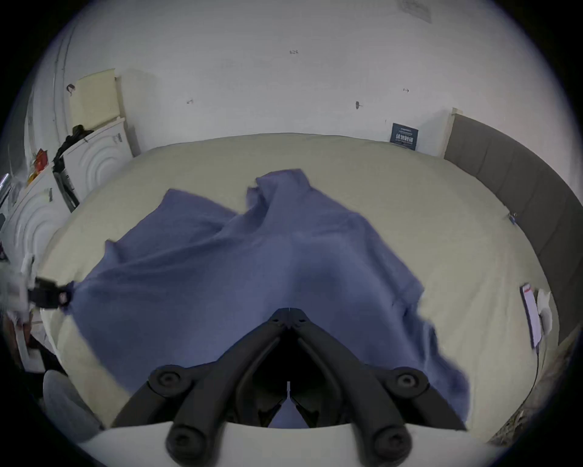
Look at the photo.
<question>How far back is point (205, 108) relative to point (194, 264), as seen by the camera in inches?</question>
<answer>Close to 22.1 inches.</answer>
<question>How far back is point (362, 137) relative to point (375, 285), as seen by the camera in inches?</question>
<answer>Close to 24.8 inches.</answer>
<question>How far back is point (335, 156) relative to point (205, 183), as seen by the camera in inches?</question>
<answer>Close to 4.9 inches.</answer>
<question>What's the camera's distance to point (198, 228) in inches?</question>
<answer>Maybe 9.6 inches.</answer>
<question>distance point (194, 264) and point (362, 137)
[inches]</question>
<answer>Just about 38.8 inches.</answer>
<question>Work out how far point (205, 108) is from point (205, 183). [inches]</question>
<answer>Roughly 31.2 inches in a straight line.</answer>
